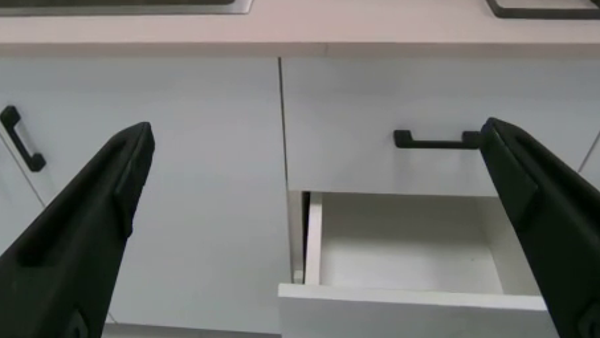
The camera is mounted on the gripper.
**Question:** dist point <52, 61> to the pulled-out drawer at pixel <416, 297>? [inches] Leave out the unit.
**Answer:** 19.5

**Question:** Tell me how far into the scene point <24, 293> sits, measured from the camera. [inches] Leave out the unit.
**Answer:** 2.9

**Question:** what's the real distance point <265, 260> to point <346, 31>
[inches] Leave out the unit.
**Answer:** 16.4

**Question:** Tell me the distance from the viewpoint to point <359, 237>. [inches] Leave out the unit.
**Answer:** 30.4

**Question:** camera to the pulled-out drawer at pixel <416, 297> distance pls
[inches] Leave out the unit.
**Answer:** 19.7

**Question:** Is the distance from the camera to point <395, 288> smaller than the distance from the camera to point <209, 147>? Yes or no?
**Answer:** no

